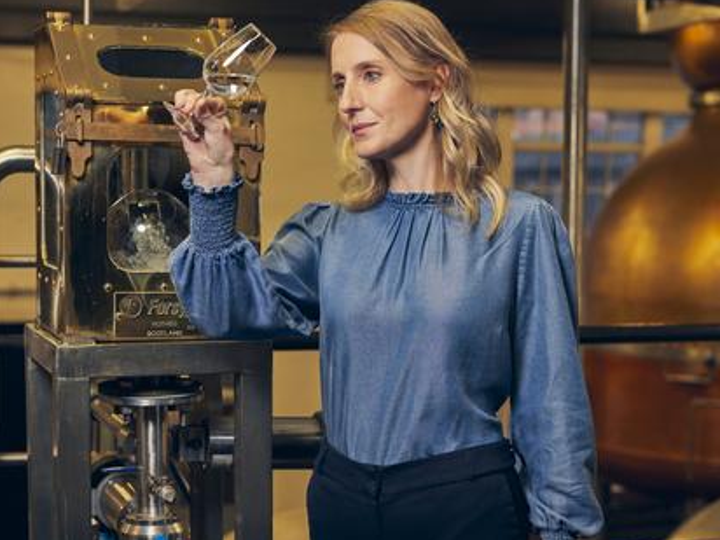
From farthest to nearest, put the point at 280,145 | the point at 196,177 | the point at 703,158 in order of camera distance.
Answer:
1. the point at 280,145
2. the point at 703,158
3. the point at 196,177

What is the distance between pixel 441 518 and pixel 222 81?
1.73 feet

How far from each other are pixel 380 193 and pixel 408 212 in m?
0.05

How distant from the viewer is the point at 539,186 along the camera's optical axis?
30.0 feet

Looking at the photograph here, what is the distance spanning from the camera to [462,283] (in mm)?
1570

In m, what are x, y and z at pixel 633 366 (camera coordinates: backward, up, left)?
(-5.32, -0.35, -1.00)

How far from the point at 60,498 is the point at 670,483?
152 inches

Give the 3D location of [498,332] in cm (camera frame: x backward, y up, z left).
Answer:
(-159, -7, -15)

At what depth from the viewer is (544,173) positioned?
9.17 m

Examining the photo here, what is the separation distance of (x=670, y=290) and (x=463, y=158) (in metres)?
3.47

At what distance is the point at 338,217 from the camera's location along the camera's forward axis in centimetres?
169

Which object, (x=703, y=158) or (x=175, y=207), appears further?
(x=703, y=158)

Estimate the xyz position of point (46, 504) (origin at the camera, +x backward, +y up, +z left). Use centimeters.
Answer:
(-181, -29, 39)

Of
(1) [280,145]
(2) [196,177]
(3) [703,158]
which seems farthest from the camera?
(1) [280,145]

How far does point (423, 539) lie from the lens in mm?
1558

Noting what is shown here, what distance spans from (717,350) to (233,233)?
3.82 m

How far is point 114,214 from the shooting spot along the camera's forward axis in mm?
1659

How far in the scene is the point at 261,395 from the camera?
1.71 metres

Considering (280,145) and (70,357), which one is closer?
(70,357)

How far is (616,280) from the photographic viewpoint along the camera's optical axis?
512 cm

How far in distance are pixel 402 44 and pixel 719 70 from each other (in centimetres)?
391

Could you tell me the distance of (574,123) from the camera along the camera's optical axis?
2.86 meters

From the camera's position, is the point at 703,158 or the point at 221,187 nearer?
the point at 221,187
